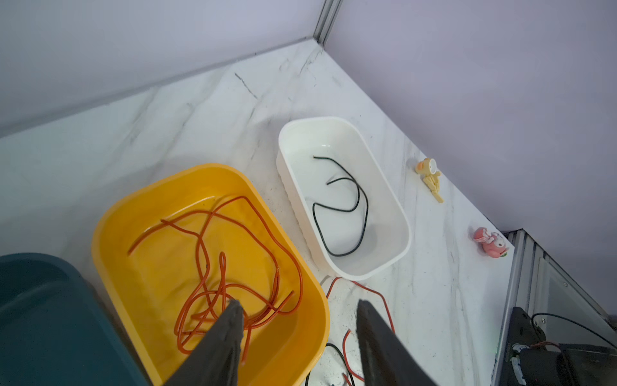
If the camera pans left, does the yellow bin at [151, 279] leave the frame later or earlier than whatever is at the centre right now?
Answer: Later
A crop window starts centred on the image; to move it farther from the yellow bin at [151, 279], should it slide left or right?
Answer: Right
